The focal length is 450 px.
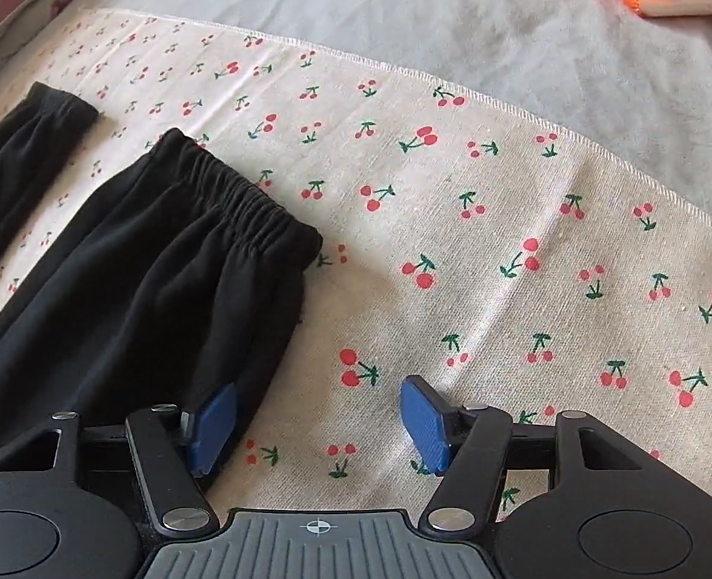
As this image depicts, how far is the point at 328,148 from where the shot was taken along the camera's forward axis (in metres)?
0.20

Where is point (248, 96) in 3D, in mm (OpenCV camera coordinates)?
(-60, -111, 237)

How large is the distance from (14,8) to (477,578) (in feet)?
2.31

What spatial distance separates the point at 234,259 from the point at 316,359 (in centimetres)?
5.0

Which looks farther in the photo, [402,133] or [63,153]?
[63,153]

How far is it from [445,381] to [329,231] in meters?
0.08

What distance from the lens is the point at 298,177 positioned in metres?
0.20

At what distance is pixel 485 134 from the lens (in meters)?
0.18

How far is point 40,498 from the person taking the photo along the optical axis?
0.05 metres

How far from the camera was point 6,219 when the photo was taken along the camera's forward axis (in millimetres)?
242

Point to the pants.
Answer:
(125, 296)

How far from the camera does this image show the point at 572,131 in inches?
6.84

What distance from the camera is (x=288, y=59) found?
243mm

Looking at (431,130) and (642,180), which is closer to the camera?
(642,180)

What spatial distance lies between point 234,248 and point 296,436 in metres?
0.08

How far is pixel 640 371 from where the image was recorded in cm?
13.2

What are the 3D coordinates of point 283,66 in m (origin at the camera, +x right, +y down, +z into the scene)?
(-0.041, -0.130, 0.241)

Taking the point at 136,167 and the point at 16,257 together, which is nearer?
the point at 136,167
